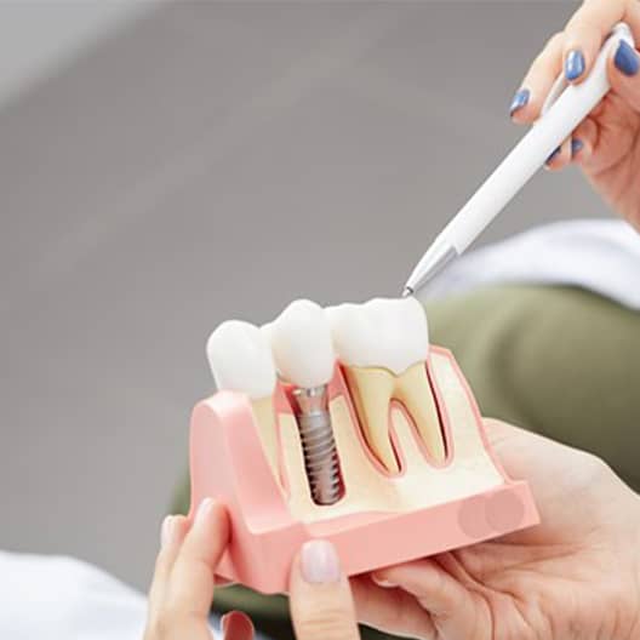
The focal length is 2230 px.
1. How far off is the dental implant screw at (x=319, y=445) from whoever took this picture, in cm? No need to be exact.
70
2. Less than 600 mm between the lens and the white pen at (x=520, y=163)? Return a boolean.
False
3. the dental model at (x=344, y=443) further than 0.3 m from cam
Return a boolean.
True
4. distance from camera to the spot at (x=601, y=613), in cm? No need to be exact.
72
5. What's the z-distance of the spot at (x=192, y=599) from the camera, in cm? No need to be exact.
63
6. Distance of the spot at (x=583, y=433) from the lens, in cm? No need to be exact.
101
